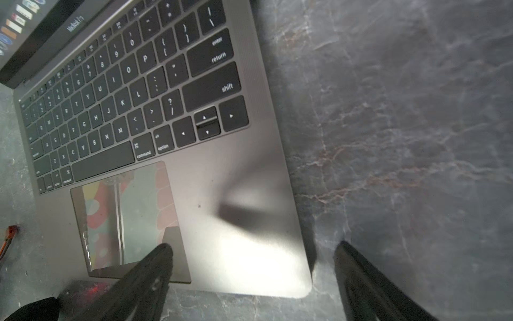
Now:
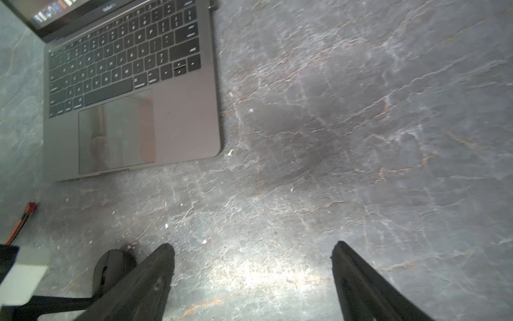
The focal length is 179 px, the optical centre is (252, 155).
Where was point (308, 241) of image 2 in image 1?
out of view
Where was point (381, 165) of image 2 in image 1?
out of view
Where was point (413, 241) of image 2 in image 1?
out of view
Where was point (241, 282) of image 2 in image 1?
out of view
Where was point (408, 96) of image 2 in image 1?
out of view
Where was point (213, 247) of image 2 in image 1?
out of view
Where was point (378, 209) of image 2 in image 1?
out of view
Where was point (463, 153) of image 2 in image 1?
out of view
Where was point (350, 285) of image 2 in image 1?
on the gripper
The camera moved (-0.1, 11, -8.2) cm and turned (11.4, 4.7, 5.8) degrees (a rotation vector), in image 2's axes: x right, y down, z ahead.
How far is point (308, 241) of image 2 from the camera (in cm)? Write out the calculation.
Match in image 1: out of view, so can't triangulate
Depth ≈ 16.6 cm
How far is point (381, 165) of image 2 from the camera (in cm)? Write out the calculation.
Match in image 1: out of view, so can't triangulate
Depth ≈ 15.2 cm
